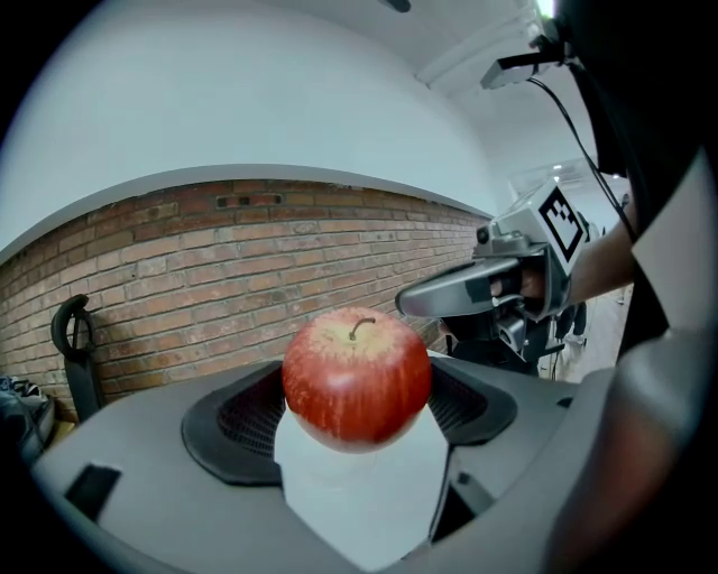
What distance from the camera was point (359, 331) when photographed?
7.2 centimetres

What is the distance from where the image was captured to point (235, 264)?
0.465 meters

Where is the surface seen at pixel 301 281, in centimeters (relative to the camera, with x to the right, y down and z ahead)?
(-20.5, -1.1, 58.8)

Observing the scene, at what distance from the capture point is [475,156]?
144.6 cm

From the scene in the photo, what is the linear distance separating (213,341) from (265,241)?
0.366m

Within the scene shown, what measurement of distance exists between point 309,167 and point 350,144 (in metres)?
0.223

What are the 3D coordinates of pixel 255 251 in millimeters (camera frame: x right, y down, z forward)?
(-338, -110, 500)

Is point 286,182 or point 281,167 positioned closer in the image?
point 281,167

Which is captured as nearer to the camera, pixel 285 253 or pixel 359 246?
pixel 285 253

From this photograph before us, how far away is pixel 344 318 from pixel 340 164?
62.3 cm

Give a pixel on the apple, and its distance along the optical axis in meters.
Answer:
(357,377), 0.057 meters

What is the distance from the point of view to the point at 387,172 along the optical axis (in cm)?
64.3

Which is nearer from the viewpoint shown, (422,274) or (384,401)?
(384,401)

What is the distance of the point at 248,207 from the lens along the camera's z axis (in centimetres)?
47.8

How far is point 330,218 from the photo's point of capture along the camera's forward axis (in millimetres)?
647

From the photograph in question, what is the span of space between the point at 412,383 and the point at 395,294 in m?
0.804

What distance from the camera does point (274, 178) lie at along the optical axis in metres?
0.479

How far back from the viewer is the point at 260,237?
50.8cm
